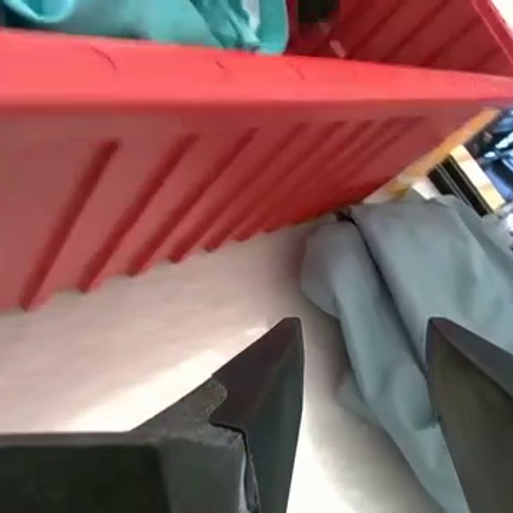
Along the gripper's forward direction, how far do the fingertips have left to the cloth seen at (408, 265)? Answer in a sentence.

To be level with the cloth seen at (408, 265), the gripper must still advance 10.2 inches.

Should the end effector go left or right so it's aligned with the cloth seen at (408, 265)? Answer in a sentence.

The side of the gripper that the cloth seen at (408, 265) is on is the right.

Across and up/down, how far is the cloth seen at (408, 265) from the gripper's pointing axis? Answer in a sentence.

The gripper should go 2.3 inches to the right and 3.1 inches down.

